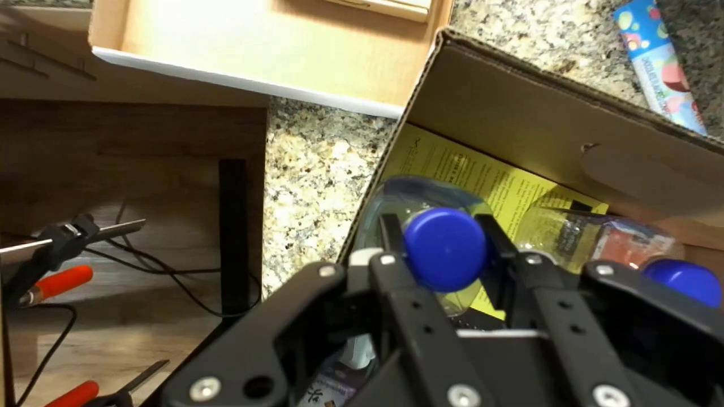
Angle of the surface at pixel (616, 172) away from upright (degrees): 28 degrees
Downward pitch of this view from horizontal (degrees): 89 degrees
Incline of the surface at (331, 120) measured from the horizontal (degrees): 0 degrees
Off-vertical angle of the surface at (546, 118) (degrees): 1 degree
